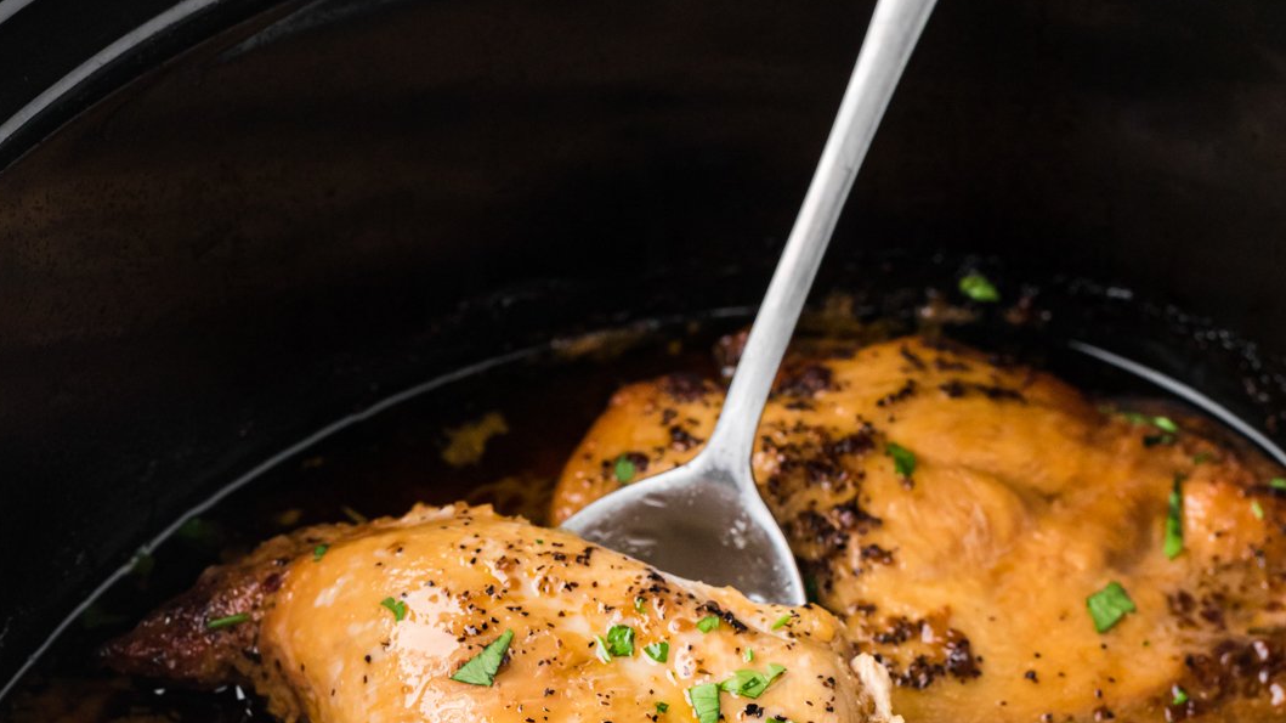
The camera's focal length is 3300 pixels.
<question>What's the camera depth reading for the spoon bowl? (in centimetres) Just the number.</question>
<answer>53.7</answer>
